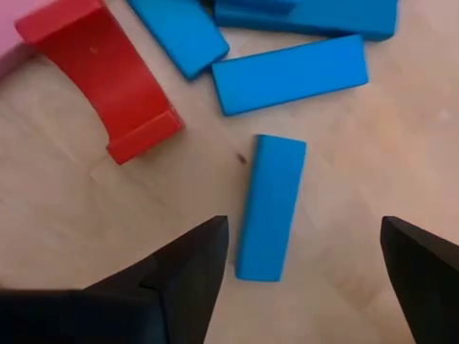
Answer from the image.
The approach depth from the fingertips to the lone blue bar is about 4.5 cm.
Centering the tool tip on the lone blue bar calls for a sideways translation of 1.3 cm left.
